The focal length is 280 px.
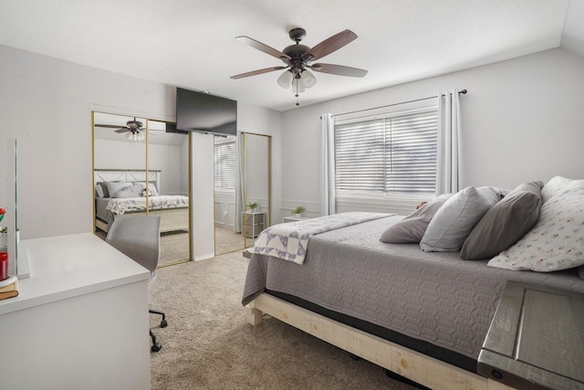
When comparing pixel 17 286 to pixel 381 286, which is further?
pixel 381 286

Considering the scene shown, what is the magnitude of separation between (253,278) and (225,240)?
2.66m

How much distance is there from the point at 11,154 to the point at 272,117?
14.8 feet

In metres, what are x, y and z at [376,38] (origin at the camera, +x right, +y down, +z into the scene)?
(0.80, -1.48, 2.69)

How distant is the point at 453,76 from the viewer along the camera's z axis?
3.53m

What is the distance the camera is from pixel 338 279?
180cm

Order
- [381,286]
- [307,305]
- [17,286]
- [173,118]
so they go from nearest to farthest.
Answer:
[17,286] < [381,286] < [307,305] < [173,118]

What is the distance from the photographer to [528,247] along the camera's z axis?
1306mm

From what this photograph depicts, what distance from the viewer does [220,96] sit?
446 cm

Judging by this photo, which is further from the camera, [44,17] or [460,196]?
[44,17]

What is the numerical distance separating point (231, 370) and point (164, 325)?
2.76ft

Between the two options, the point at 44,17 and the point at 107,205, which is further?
the point at 107,205

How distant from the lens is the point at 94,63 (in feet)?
10.6

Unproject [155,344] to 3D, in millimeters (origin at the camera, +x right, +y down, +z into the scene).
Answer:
(-963, 1057, 2008)

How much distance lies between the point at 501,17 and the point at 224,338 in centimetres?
340

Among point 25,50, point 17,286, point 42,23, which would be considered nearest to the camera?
point 17,286

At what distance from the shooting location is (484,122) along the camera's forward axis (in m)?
3.33

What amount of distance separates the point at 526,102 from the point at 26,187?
535cm

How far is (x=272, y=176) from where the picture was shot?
5.39m

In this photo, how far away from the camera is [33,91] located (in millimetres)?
2967

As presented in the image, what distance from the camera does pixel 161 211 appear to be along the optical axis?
402cm

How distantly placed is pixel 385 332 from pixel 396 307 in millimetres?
187

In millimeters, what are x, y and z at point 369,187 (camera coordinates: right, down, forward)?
(1191, -113, 4395)
